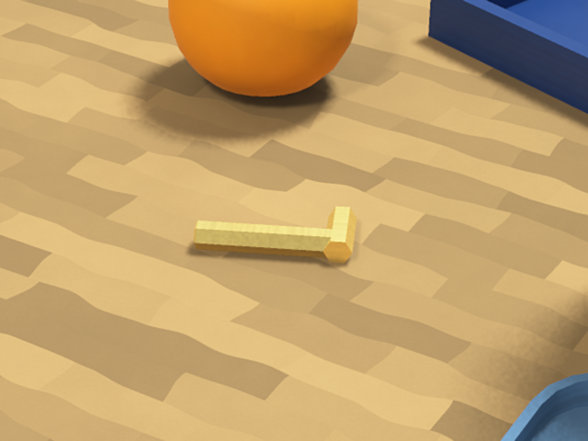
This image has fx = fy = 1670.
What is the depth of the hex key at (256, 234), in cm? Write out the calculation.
Actual size ≈ 4.8 cm
Endpoints: (194, 234), (354, 234)
Apparent size = 354 - 194 = 160 px
Depth = focal length * actual size / apparent size = 1670 * 4.8 / 160 = 50.1 cm
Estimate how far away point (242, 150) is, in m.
0.558
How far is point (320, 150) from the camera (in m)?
0.559
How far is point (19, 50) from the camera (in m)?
0.618
